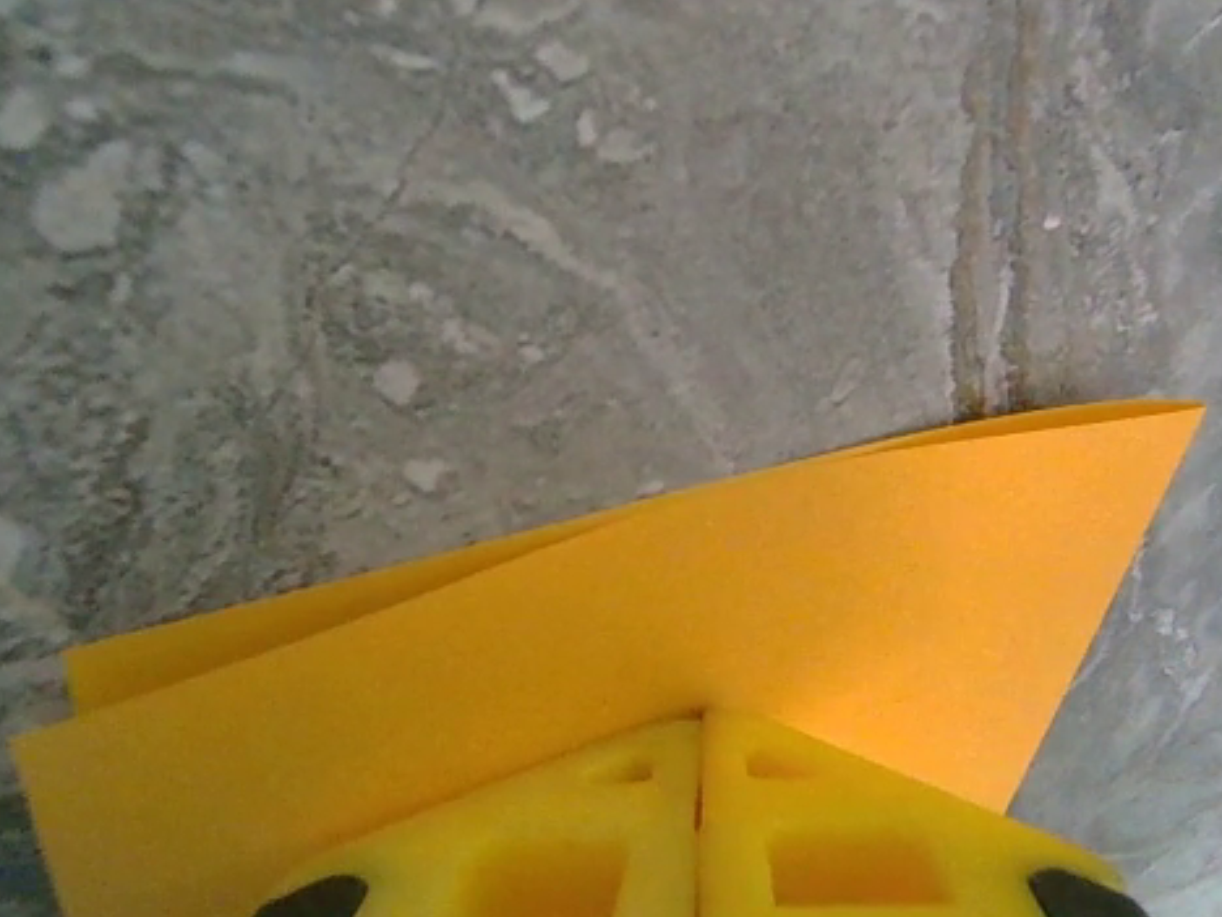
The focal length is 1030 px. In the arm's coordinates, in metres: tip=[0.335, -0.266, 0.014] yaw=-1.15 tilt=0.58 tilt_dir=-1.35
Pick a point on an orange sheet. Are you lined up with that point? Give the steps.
Orange sheet: at (899, 599)
Spot straight below the gripper: (687, 766)
Error right in the picture: about 0.021 m
Error up in the picture: about 0.011 m
Picture right, in the arm's axes = (cos(yaw), sin(yaw)) = (cos(-1.15), sin(-1.15)) = (0.408, -0.913)
Picture up, in the arm's axes = (-sin(yaw), cos(yaw)) = (0.913, 0.408)
Move = error right * picture right + error up * picture up = 0.021 * (0.408, -0.913) + 0.011 * (0.913, 0.408) = (0.019, -0.015) m
New position = tip + move = (0.335, -0.266) + (0.019, -0.015) = (0.354, -0.281) m
Distance to move = sqrt(0.019^2 + (-0.015)^2) = 0.024 m
Lined up (within 0.02 m)? 0.024 >= 0.02, so no
